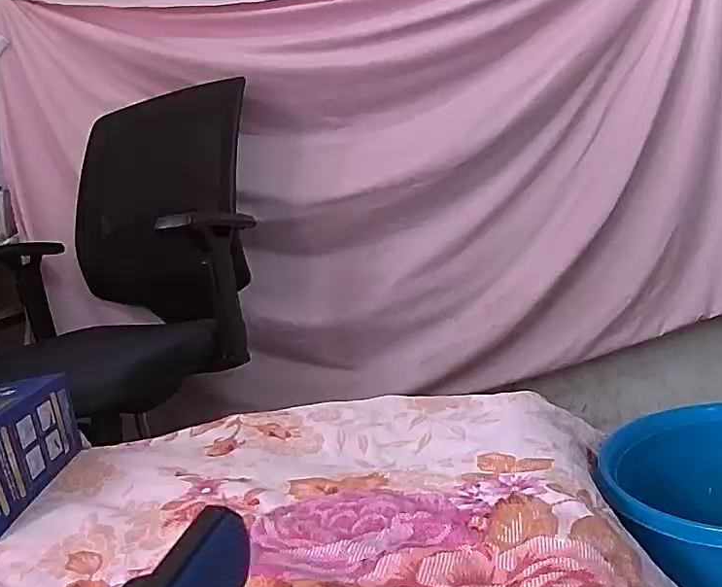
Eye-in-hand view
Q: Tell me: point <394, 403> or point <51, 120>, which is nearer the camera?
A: point <394, 403>
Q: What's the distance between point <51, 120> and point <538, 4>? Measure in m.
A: about 1.18 m
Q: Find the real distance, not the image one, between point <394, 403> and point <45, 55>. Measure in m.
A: about 1.32 m
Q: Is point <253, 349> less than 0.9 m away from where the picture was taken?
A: no
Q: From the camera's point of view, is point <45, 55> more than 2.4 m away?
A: no
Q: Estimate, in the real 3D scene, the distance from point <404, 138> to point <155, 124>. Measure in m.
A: about 0.56 m
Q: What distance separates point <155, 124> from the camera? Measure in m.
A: about 1.24 m
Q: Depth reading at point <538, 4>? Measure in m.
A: about 1.19 m
